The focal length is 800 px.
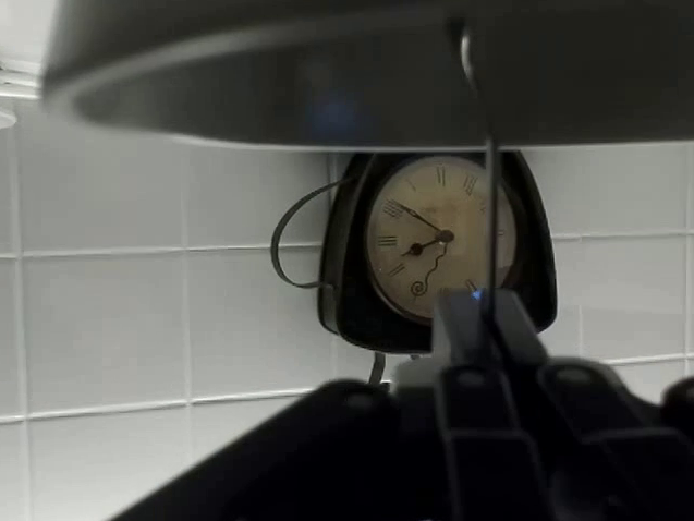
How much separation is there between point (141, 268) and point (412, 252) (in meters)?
0.195

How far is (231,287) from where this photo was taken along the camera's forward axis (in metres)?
0.586

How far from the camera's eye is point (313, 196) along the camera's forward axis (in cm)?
59.8

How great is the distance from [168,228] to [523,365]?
1.518ft

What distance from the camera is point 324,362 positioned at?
61.1cm

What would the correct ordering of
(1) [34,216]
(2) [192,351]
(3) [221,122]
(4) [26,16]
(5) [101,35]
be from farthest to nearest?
(2) [192,351]
(1) [34,216]
(4) [26,16]
(3) [221,122]
(5) [101,35]

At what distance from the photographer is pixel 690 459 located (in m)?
0.100

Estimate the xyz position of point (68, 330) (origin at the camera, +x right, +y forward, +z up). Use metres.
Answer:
(-0.194, 0.554, -0.049)

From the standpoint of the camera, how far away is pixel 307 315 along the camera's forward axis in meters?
0.605

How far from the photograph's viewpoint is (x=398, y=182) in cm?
57.3

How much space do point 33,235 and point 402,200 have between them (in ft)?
0.846

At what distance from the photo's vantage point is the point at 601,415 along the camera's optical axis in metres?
0.118

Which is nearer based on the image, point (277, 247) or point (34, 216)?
point (34, 216)

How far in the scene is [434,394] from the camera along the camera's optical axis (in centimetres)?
13.0

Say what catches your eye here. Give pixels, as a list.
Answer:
- dark spoon (491, 214)

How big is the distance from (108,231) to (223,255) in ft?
0.272

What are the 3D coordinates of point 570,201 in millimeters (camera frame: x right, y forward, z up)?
(185, 665, 49)

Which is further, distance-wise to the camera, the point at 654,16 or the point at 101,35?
the point at 654,16
